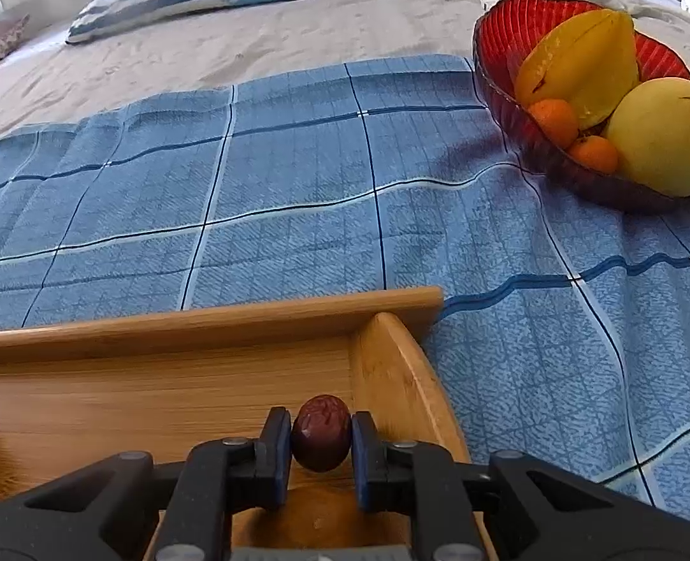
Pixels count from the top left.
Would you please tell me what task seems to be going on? Moving a small reddish-brown object with the gripper
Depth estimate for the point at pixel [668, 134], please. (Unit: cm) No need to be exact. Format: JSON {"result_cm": 23}
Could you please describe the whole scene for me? A dark gripper holds a small, reddish-brown oval object over a wooden tray. The tray rests on a blue checked cloth, with a paler fabric behind it. At the upper right, a red translucent bowl holds yellow and orange fruit.
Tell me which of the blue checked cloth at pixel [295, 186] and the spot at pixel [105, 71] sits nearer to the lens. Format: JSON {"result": "blue checked cloth at pixel [295, 186]"}
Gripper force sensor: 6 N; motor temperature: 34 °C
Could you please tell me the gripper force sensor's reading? 6 N
